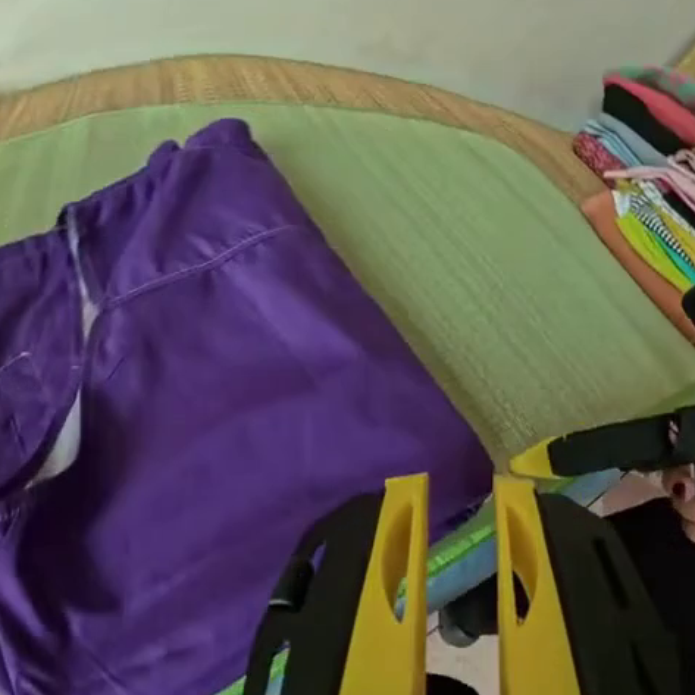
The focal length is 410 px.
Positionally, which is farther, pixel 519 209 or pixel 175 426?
pixel 519 209

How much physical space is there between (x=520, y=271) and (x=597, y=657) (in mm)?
743

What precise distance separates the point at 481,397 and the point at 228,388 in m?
0.298

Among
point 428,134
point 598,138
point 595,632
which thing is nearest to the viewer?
point 595,632

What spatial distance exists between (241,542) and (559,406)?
17.39 inches

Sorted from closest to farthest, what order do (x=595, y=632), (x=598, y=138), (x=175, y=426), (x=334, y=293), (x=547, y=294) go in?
(x=595, y=632) < (x=175, y=426) < (x=334, y=293) < (x=547, y=294) < (x=598, y=138)

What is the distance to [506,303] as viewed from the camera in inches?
25.09

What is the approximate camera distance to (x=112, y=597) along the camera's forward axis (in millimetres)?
231

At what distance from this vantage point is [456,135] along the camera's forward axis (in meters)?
1.102

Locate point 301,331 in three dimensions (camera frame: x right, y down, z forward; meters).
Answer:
(-0.044, -0.016, 0.415)

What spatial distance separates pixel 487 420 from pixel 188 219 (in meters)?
0.445

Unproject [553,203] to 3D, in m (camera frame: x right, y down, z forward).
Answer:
(0.501, -0.412, 1.006)

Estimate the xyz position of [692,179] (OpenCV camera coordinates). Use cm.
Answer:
(74.5, -47.7, 75.0)

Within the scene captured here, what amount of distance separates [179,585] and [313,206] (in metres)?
0.573

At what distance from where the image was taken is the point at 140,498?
0.285m

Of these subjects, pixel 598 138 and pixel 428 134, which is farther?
pixel 598 138

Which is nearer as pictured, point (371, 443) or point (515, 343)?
point (371, 443)

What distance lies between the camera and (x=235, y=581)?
0.831 feet

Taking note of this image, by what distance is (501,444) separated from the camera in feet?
1.457

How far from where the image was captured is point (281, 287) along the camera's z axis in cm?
45.4

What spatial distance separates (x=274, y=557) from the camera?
0.881 feet

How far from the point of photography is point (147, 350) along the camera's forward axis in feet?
1.239

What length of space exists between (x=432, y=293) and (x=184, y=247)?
332 millimetres
